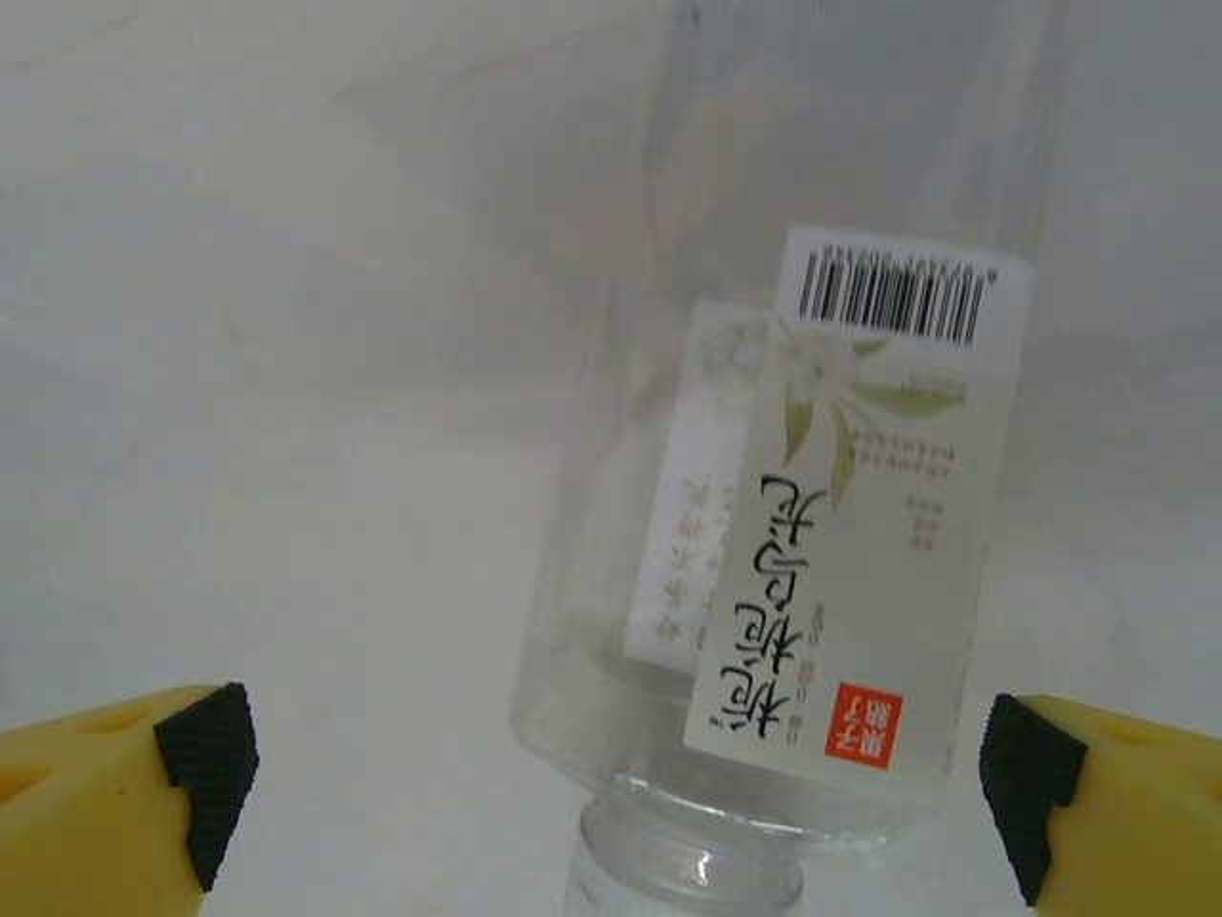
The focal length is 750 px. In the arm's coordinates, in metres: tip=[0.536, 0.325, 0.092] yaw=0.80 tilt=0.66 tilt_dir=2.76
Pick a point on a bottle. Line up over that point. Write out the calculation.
Bottle: pixel (816, 297)
Going straight down, the gripper lands at: (687, 674)
Offset right in the picture ≈ 0.026 m
Offset up in the picture ≈ 0.060 m
Picture right, in the arm's axes = (cos(yaw), sin(yaw)) = (cos(0.80), sin(0.80)) = (0.697, 0.717)
Picture up, in the arm's axes = (-sin(yaw), cos(yaw)) = (-0.717, 0.697)
Move = offset right · picture right + offset up · picture up = 0.026 · (0.697, 0.717) + 0.060 · (-0.717, 0.697) = (-0.025, 0.060) m
Target = tip + move = (0.536, 0.325) + (-0.025, 0.060) = (0.511, 0.385) m
Distance to move = √((-0.025)² + 0.060²) = 0.065 m
Lined up to begin with (within 0.02 m)? 0.065 ≥ 0.02, so no
